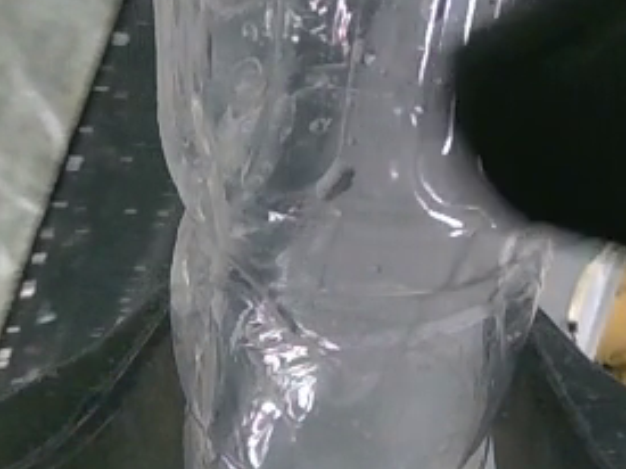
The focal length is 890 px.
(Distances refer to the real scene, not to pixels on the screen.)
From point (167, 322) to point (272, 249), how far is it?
2.5cm

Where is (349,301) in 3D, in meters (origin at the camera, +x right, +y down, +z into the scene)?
(0.005, 0.008, 0.109)

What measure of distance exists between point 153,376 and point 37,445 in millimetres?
23

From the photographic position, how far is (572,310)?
66.0 cm

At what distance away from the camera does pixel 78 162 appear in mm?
283

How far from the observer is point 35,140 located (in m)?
0.27

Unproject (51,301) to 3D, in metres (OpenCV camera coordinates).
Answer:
(-0.082, 0.021, 0.291)

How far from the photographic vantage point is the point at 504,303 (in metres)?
0.11

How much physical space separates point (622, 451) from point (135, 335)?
6.4 cm

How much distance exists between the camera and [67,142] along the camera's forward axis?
0.915 feet

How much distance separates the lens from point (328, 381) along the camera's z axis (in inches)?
4.56

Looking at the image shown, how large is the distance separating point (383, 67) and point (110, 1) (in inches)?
8.01

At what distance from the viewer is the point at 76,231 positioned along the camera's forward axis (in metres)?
0.29

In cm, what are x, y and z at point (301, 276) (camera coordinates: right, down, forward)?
(-0.1, 0.5, 10.8)

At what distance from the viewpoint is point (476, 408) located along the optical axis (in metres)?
0.12

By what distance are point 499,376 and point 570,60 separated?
0.221 feet

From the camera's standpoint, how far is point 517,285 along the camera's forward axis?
11.2 centimetres
